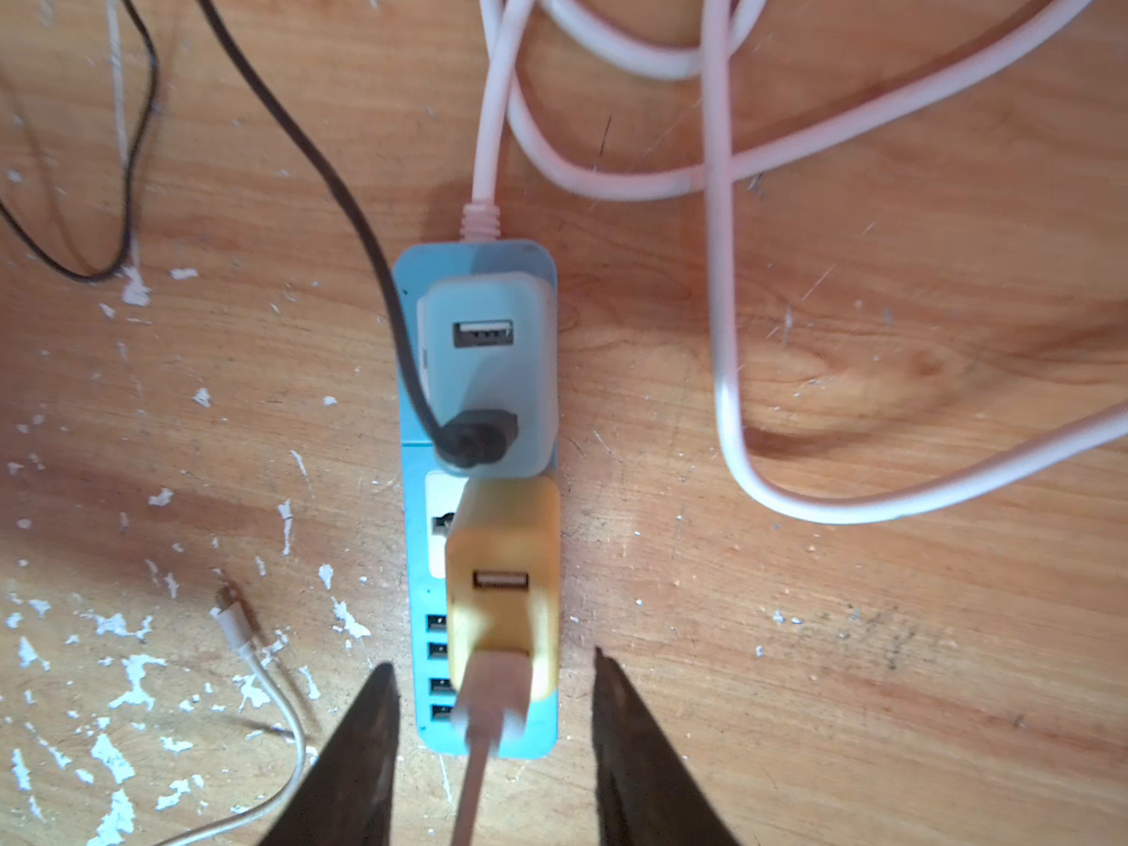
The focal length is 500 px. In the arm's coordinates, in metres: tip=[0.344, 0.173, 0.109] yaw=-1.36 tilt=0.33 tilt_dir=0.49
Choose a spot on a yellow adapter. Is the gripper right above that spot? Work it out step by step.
Yellow adapter: at (501, 550)
Spot straight below the gripper: (506, 656)
Error right in the image ≈ -0.002 m
Error up in the image ≈ 0.019 m
Image right, in the arm's axes = (cos(yaw), sin(yaw)) = (cos(-1.36), sin(-1.36)) = (0.209, -0.978)
Image up, in the arm's axes = (-sin(yaw), cos(yaw)) = (0.978, 0.209)
Move = error right * image right + error up * image up = -0.002 * (0.209, -0.978) + 0.019 * (0.978, 0.209) = (0.018, 0.006) m
Target = tip + move = (0.344, 0.173) + (0.018, 0.006) = (0.362, 0.179) m
Length of the move = sqrt(0.018^2 + 0.006^2) = 0.019 m
Lined up (within 0.02 m)? 0.019 < 0.02, so yes
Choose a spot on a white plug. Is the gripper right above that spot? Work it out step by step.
White plug: at (486, 317)
Spot straight below the gripper: (506, 656)
Error right in the image ≈ -0.005 m
Error up in the image ≈ 0.066 m
Image right, in the arm's axes = (cos(yaw), sin(yaw)) = (cos(-1.36), sin(-1.36)) = (0.209, -0.978)
Image up, in the arm's axes = (-sin(yaw), cos(yaw)) = (0.978, 0.209)
Move = error right * image right + error up * image up = -0.005 * (0.209, -0.978) + 0.066 * (0.978, 0.209) = (0.064, 0.019) m
Target = tip + move = (0.344, 0.173) + (0.064, 0.019) = (0.408, 0.192) m
Length of the move = sqrt(0.064^2 + 0.019^2) = 0.067 m
Lined up (within 0.02 m)? 0.067 >= 0.02, so no
